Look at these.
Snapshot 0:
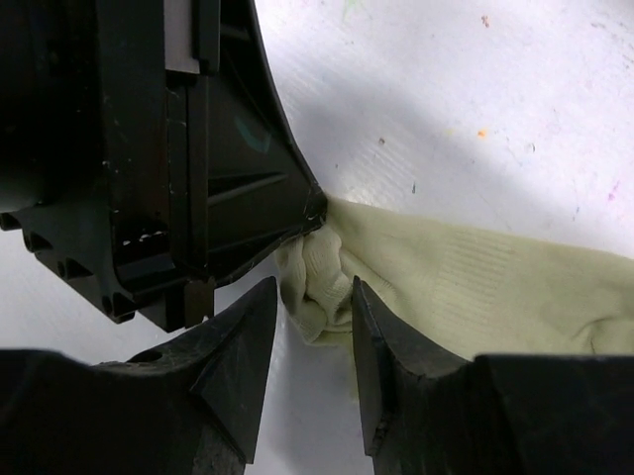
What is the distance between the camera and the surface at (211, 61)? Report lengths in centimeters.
7.4 cm
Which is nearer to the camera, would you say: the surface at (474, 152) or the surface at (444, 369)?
the surface at (444, 369)
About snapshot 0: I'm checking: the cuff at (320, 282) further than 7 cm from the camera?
yes
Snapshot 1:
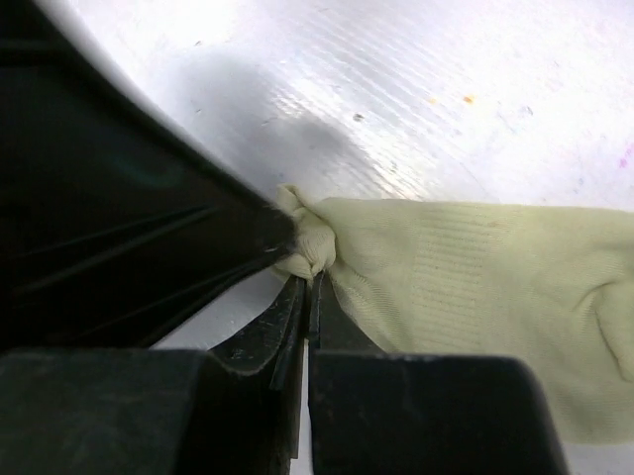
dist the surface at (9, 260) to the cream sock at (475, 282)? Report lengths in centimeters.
13.2 cm
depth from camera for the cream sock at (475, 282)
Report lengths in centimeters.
13.9 cm
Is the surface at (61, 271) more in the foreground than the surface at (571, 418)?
yes
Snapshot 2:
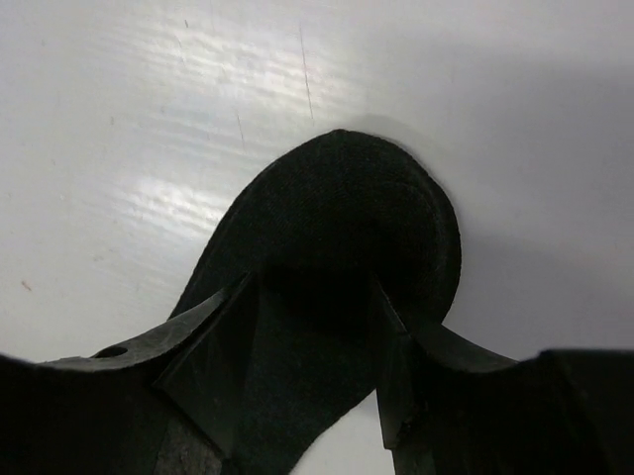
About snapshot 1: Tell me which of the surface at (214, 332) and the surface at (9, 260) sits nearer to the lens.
the surface at (9, 260)
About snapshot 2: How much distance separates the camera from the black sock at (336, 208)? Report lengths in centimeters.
13.9 cm
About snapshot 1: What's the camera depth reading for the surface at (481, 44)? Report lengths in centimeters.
15.1 cm
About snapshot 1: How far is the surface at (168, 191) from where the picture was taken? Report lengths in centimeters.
9.0 cm
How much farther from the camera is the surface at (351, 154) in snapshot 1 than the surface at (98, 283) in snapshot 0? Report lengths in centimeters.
7.8 cm
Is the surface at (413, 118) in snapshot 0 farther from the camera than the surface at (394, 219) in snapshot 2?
yes
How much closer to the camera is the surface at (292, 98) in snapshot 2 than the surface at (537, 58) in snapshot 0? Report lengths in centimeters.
3.5 cm
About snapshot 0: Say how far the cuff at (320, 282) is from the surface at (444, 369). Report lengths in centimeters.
9.3 cm
